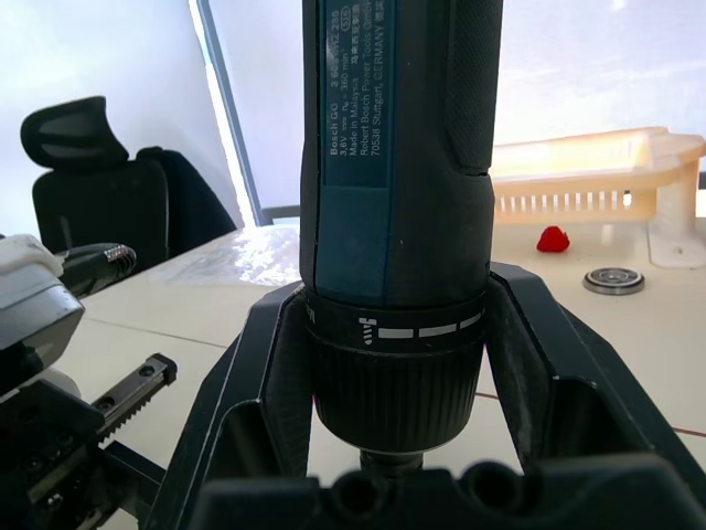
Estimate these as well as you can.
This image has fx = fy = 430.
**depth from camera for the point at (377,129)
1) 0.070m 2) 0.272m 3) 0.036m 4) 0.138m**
1)

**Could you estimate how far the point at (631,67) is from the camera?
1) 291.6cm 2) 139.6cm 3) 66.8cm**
3)

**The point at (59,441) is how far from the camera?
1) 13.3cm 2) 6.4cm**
1)

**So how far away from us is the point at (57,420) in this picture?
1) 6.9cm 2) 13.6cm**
2)

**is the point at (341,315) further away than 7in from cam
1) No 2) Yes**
1)

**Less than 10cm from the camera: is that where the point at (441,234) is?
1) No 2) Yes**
2)

